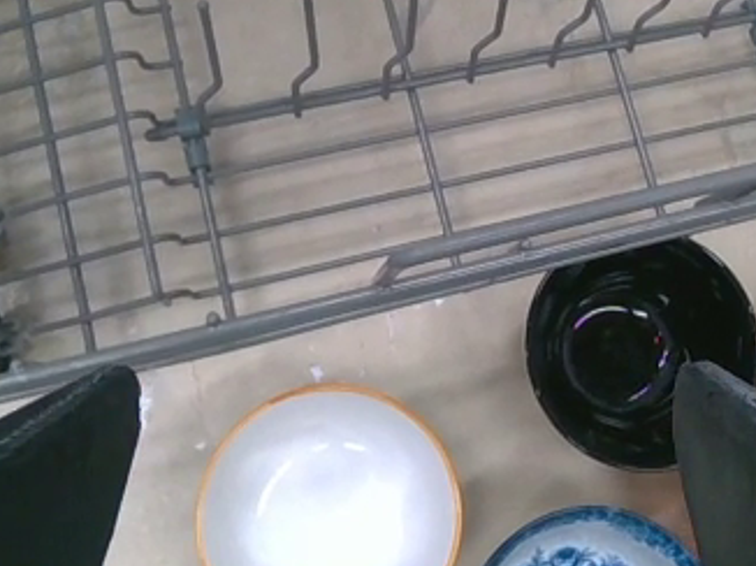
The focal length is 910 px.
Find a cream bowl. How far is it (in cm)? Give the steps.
Location: (328, 518)
Endpoints: (195, 519), (462, 519)
Apparent size = 462 − 195 = 267 px
Actual size ≈ 11.6 cm
Distance = focal length × actual size ÷ apparent size = 910 × 11.6 ÷ 267 = 39.5 cm
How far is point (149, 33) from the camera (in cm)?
46.9
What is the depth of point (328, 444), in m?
0.425
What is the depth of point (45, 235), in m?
0.441
